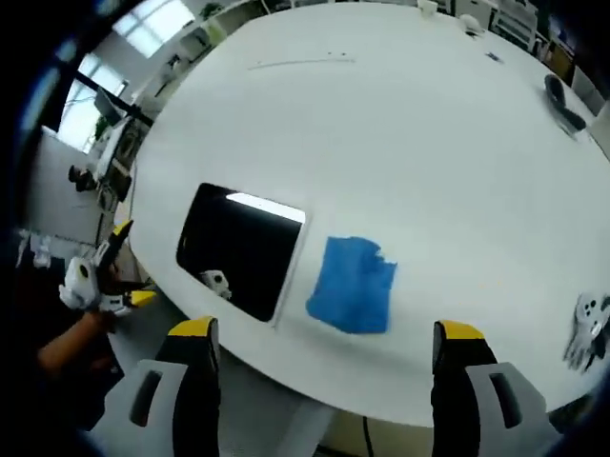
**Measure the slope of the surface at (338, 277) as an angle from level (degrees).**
25 degrees

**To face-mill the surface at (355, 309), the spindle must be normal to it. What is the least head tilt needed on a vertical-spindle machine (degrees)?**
16 degrees

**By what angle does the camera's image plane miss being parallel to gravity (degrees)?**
68 degrees

